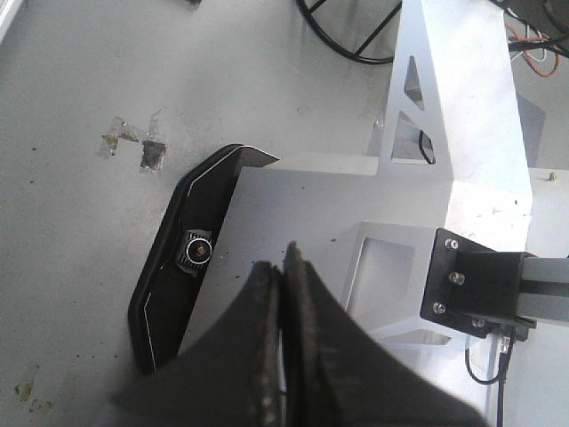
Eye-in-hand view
(1) please estimate depth for pixel (317, 178)
In cm, please. No need to be exact. Tell me briefly.
Solution: Pixel (317, 178) appears at a camera distance of 67 cm.
(2) Find the distance between pixel (543, 28) and the camera. In cm, please. No need to be exact. Tell me briefly.
Solution: Pixel (543, 28) sits 41 cm from the camera.
(3) How far is pixel (452, 116) from where the picture was taken? In cm, please. No need to be exact. Tell me briefly.
Solution: Looking through the camera, pixel (452, 116) is about 45 cm away.
(4) What's the 3D distance pixel (393, 147) to pixel (452, 116)? In cm, please. No need to be exact. Tell me briefly.
Solution: A straight line from pixel (393, 147) to pixel (452, 116) would be 11 cm long.
(5) Which has more distance from the camera: pixel (393, 147) or pixel (110, 278)? Tell me briefly.
Solution: Comparing how far pixel (110, 278) and pixel (393, 147) are from the camera, the farther is pixel (110, 278).
(6) From the camera, how far is pixel (403, 108)? In cm, please. No need to be exact. Tell me briefly.
Solution: The estimated depth of pixel (403, 108) from the camera is 48 cm.
